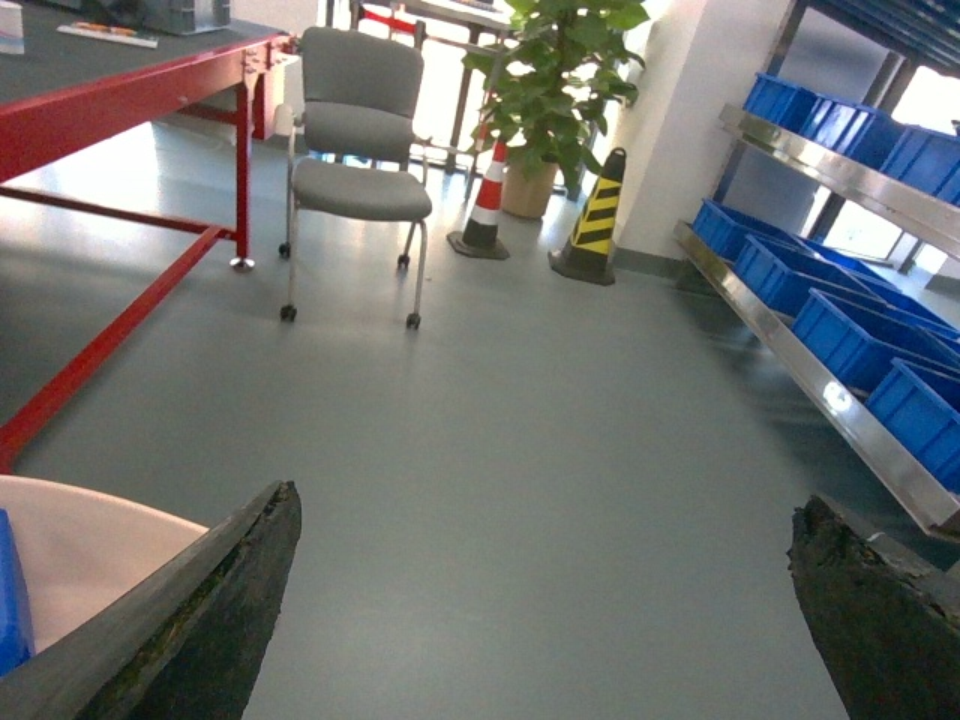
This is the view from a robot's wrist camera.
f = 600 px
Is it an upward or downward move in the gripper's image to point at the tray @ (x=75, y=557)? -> Down
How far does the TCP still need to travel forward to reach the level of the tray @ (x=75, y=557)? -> 9.6 centimetres
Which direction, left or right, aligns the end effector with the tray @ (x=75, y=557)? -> Left
